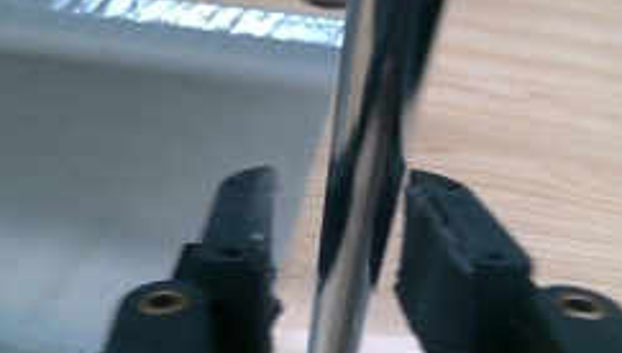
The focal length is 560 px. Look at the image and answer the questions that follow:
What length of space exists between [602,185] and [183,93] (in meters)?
0.214

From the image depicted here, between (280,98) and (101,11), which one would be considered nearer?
(280,98)

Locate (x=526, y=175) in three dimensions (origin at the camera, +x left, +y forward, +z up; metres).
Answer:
(-0.101, 0.266, 0.000)

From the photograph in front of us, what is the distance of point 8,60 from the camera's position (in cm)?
31.5

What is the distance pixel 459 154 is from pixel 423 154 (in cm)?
1.8

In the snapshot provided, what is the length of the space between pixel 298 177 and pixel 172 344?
0.194m

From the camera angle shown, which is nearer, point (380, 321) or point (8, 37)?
point (380, 321)

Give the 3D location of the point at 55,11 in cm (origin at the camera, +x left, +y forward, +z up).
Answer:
(16.7, 36.0, 10.7)

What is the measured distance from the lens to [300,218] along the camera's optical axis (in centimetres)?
23.7

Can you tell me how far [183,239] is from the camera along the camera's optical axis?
22.6cm

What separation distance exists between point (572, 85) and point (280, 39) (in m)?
0.173

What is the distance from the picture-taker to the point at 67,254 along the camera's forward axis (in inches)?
8.53

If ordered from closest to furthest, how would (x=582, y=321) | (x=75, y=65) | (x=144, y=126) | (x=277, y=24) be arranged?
(x=582, y=321) < (x=144, y=126) < (x=75, y=65) < (x=277, y=24)

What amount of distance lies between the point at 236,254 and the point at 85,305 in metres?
0.145

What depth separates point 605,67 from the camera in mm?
340

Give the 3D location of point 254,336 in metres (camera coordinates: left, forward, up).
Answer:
(0.008, 0.079, -0.023)

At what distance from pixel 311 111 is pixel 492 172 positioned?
0.096 meters

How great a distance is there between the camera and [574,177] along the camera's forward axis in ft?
0.871

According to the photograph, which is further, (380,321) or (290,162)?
(290,162)

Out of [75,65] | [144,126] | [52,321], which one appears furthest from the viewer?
[75,65]

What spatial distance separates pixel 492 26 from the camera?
371 mm

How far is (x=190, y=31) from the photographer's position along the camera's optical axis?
0.347 m

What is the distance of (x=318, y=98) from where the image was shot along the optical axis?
0.992 ft
